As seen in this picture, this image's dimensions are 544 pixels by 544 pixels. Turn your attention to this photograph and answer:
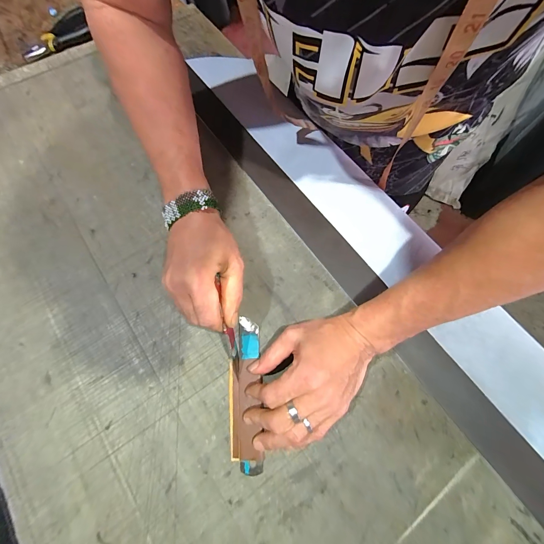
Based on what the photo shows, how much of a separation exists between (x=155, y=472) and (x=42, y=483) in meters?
0.112

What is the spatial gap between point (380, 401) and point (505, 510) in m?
0.148

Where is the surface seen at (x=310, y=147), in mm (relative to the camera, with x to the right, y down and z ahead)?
(59, -192, 421)

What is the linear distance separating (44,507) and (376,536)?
1.067 ft

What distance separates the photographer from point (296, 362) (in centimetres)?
25.9

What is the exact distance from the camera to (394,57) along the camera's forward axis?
188 mm

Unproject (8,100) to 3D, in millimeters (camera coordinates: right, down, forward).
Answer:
(-442, -289, 459)

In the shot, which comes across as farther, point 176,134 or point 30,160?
point 30,160

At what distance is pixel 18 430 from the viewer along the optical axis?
0.960 ft

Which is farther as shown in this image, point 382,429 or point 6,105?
point 6,105

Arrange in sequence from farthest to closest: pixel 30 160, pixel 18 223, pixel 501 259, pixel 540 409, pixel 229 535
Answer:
1. pixel 30 160
2. pixel 18 223
3. pixel 540 409
4. pixel 229 535
5. pixel 501 259

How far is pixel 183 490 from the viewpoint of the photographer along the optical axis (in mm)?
275

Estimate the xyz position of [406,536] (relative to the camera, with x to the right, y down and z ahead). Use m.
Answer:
(0.129, 0.255, 0.263)

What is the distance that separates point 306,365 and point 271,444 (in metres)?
0.090

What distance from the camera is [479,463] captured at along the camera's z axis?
0.930ft

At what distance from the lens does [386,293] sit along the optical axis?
272 millimetres

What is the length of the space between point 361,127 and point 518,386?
336 millimetres

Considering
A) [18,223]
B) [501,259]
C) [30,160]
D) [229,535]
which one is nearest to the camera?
[501,259]

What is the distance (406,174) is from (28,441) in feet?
2.124

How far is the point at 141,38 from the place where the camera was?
266 mm

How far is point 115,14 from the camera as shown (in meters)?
0.257

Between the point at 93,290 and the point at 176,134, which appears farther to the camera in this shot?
the point at 93,290

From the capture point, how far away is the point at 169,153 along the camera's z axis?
281 mm
